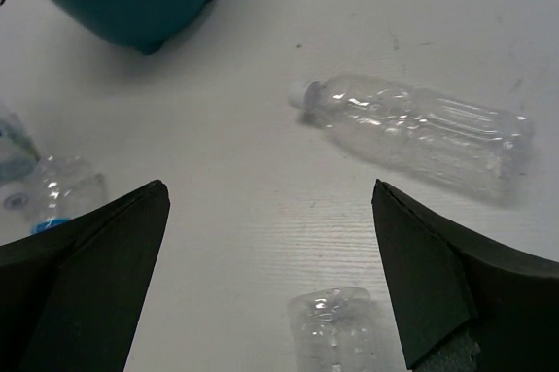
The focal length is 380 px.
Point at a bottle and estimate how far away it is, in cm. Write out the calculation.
Pixel: (466, 147)
Opposite edges: (395, 167), (420, 88)
Size in the image = √((420 − 395)² + (167 − 88)²) = 83 px
Actual size ≈ 7.7 cm
Depth = focal length × actual size / size in the image = 380 × 7.7 / 83 = 35.3 cm
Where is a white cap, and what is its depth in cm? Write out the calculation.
Pixel: (12, 196)
Opposite edges: (12, 182), (12, 209)
Size in the image = 209 − 182 = 27 px
Actual size ≈ 3.2 cm
Depth = focal length × actual size / size in the image = 380 × 3.2 / 27 = 45.0 cm
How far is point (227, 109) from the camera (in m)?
0.44
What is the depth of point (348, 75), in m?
0.35
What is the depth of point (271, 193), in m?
0.38
